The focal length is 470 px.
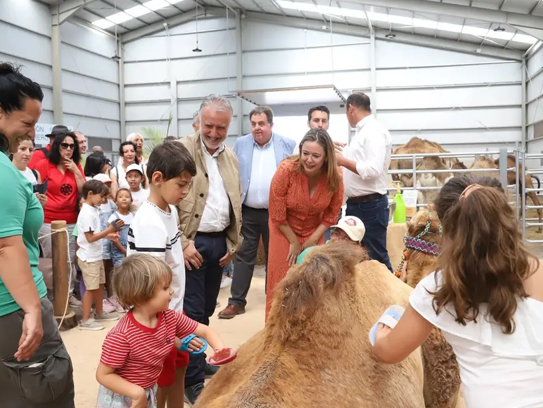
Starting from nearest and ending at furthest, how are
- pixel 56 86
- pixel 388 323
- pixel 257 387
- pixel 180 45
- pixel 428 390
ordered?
pixel 257 387 → pixel 388 323 → pixel 428 390 → pixel 56 86 → pixel 180 45

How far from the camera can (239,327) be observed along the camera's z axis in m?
4.82

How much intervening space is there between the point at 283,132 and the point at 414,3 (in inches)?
246

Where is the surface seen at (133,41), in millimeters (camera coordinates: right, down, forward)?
(-6217, -7359, 21836)

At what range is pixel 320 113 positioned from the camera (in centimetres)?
501

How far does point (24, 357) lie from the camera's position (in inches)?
70.2

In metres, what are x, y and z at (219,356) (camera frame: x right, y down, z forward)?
(-0.18, 0.52, 1.64)

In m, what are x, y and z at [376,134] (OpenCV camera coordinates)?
(0.92, -0.61, 4.11)

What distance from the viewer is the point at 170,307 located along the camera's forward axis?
2.45m

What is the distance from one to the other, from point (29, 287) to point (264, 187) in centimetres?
284

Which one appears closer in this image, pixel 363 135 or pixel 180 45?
pixel 363 135

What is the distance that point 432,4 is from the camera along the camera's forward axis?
14412 mm

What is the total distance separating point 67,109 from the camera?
728 inches

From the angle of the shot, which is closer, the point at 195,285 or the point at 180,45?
the point at 195,285

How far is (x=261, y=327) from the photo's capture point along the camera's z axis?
483 cm

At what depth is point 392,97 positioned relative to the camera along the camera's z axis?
1863 cm

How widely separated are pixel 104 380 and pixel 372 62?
18.6 meters

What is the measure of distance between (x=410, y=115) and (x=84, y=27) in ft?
44.5

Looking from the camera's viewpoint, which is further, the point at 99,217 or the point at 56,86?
the point at 56,86

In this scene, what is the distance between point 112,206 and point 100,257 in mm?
746

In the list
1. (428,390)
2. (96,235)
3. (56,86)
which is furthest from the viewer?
(56,86)

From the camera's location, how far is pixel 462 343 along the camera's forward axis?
1441 mm

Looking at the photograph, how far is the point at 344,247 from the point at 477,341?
62cm
